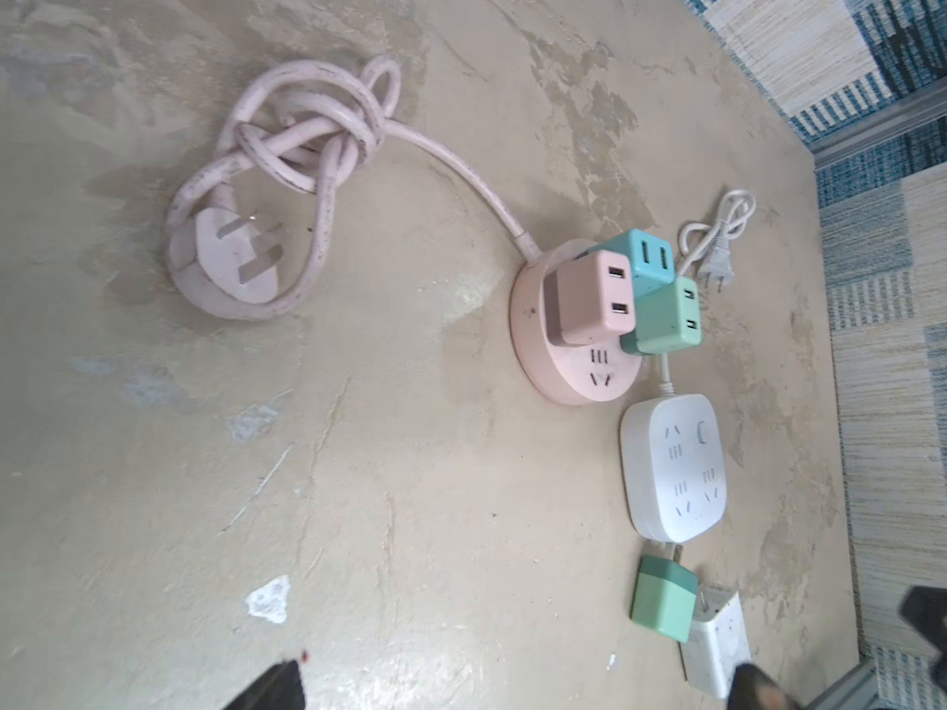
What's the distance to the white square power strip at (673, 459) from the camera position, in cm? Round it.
approx. 33 cm

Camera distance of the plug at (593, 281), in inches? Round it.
approx. 9 in

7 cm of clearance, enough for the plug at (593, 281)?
yes

